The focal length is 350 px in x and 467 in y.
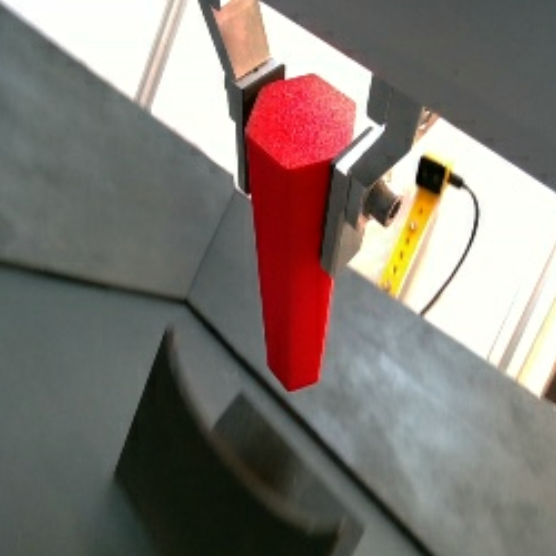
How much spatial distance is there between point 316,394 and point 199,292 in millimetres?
207

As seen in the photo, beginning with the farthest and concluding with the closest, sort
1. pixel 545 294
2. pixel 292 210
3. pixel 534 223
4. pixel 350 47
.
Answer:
pixel 534 223 > pixel 545 294 > pixel 292 210 > pixel 350 47

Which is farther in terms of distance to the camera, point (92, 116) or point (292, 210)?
point (92, 116)

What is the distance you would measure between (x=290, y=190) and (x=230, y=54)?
45 millimetres

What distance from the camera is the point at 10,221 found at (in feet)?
1.039

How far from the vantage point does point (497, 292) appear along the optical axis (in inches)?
20.40

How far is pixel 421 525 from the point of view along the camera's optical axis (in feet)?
1.062

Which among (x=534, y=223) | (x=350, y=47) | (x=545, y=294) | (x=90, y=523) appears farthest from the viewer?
(x=534, y=223)

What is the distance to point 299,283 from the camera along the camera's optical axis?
0.147m

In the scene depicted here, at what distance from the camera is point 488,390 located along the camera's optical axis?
403 millimetres

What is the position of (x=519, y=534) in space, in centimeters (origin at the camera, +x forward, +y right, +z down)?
(31.8, 22.2, 17.7)

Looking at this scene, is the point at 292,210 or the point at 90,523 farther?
the point at 90,523

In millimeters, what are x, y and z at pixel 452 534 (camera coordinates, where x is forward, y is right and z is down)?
(320, 162, 179)

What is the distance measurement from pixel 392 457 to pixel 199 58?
2.742ft

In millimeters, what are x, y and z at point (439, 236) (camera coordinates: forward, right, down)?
(573, 264, -51)

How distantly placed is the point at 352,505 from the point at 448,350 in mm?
207

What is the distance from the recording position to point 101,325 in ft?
1.073

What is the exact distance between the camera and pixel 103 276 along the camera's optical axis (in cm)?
38.9

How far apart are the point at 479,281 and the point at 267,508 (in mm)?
496

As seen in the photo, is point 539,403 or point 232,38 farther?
point 539,403

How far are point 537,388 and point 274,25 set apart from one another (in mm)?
743

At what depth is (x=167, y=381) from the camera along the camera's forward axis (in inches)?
7.47

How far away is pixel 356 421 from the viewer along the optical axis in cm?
38.4
